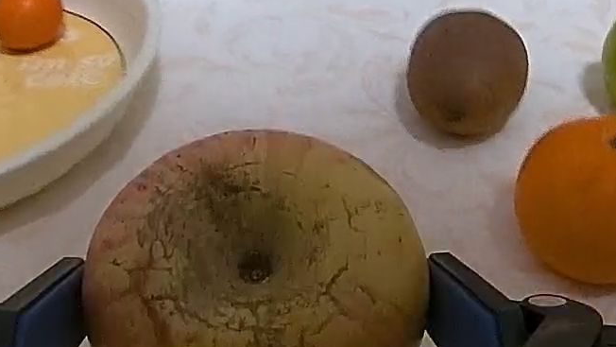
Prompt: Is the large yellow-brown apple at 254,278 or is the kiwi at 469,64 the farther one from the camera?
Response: The kiwi is farther.

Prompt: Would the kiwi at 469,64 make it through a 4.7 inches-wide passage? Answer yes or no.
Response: Yes.

